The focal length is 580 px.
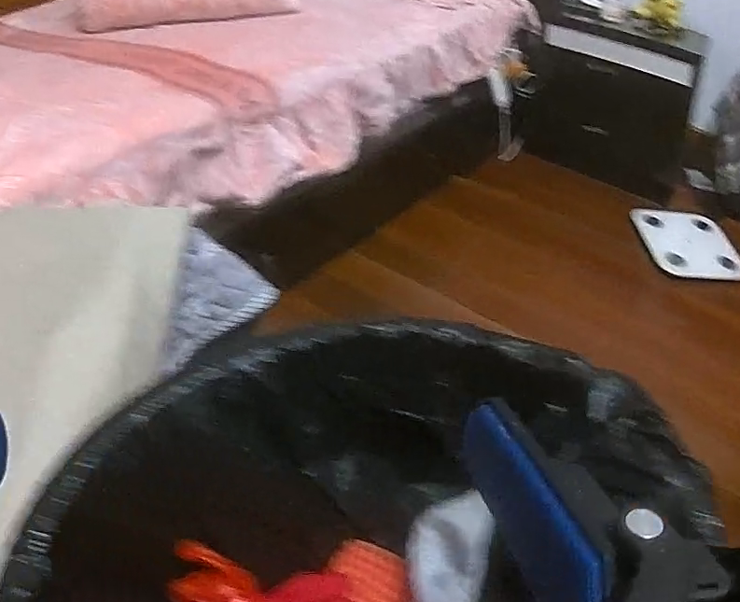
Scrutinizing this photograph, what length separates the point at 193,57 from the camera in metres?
1.035

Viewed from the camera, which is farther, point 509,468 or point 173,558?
point 173,558

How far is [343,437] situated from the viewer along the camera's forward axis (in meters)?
0.368

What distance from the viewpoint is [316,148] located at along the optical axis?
106.3cm

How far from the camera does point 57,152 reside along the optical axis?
707mm

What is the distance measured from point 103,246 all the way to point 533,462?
1.408 feet

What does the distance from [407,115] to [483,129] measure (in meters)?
0.379

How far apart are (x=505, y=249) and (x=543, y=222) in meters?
0.189

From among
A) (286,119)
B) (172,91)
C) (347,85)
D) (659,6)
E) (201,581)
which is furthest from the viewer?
(659,6)

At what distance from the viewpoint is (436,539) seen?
0.331 m

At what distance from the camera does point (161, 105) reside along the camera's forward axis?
847 mm

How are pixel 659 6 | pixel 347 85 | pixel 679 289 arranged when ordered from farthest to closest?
pixel 659 6, pixel 679 289, pixel 347 85

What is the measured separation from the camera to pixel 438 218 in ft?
4.746

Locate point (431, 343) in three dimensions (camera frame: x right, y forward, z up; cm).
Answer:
(3.7, 34.3, -2.5)

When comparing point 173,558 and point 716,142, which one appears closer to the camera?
point 173,558

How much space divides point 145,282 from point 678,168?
1550mm

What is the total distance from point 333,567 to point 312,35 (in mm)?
1130

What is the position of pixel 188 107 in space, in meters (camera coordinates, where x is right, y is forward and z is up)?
(-0.287, 0.853, 0.311)

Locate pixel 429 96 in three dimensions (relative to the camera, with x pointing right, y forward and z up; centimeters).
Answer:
(16.1, 134.1, 49.0)

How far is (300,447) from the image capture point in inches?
13.98

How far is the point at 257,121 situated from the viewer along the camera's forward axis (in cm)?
94.2

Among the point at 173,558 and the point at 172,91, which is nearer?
the point at 173,558

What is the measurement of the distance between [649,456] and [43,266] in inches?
17.55
